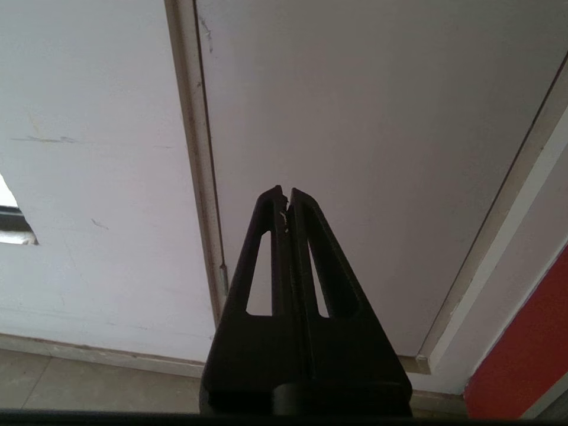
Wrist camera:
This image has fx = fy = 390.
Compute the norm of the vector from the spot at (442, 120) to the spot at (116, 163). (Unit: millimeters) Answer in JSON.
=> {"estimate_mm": 543}
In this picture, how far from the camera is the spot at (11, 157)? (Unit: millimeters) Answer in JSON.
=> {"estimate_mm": 678}
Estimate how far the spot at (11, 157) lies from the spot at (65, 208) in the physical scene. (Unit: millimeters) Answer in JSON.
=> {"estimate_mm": 135}
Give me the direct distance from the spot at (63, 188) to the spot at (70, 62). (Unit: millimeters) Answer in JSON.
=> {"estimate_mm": 264}
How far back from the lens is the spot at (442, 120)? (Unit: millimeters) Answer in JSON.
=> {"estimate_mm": 606}
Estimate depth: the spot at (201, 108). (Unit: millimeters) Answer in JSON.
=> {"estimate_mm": 626}
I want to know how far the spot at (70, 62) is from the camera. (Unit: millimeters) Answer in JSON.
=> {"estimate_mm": 555}
